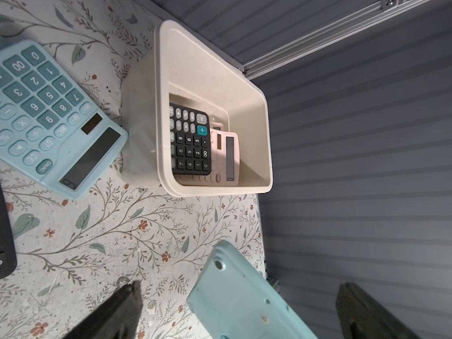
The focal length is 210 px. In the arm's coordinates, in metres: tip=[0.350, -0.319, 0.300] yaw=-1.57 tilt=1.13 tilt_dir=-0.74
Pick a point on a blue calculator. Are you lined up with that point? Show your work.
Blue calculator: at (13, 103)
Spot straight below the gripper: (45, 258)
Error right in the image ≈ -0.063 m
Error up in the image ≈ 0.152 m
Image right, in the arm's axes = (cos(yaw), sin(yaw)) = (cos(-1.57), sin(-1.57)) = (0.001, -1.000)
Image up, in the arm's axes = (-sin(yaw), cos(yaw)) = (1.000, 0.001)
Move = error right × image right + error up × image up = -0.063 × (0.001, -1.000) + 0.152 × (1.000, 0.001) = (0.152, 0.063) m
New position = tip + move = (0.350, -0.319) + (0.152, 0.063) = (0.502, -0.256) m
Length of the move = √(0.152² + 0.063²) = 0.165 m
Lined up (within 0.02 m)? 0.165 ≥ 0.02, so no
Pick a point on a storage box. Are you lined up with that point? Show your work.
Storage box: at (182, 73)
Spot straight below the gripper: (45, 258)
Error right in the image ≈ 0.111 m
Error up in the image ≈ 0.279 m
Image right, in the arm's axes = (cos(yaw), sin(yaw)) = (cos(-1.57), sin(-1.57)) = (0.001, -1.000)
Image up, in the arm's axes = (-sin(yaw), cos(yaw)) = (1.000, 0.001)
Move = error right × image right + error up × image up = 0.111 × (0.001, -1.000) + 0.279 × (1.000, 0.001) = (0.279, -0.111) m
New position = tip + move = (0.350, -0.319) + (0.279, -0.111) = (0.629, -0.430) m
Length of the move = √(0.279² + (-0.111)²) = 0.300 m
Lined up (within 0.02 m)? 0.300 ≥ 0.02, so no
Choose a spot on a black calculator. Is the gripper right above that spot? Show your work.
Black calculator: at (188, 121)
Spot straight below the gripper: (45, 258)
Error right in the image ≈ 0.147 m
Error up in the image ≈ 0.215 m
Image right, in the arm's axes = (cos(yaw), sin(yaw)) = (cos(-1.57), sin(-1.57)) = (0.001, -1.000)
Image up, in the arm's axes = (-sin(yaw), cos(yaw)) = (1.000, 0.001)
Move = error right × image right + error up × image up = 0.147 × (0.001, -1.000) + 0.215 × (1.000, 0.001) = (0.215, -0.147) m
New position = tip + move = (0.350, -0.319) + (0.215, -0.147) = (0.565, -0.466) m
Length of the move = √(0.215² + (-0.147)²) = 0.260 m
Lined up (within 0.02 m)? 0.260 ≥ 0.02, so no
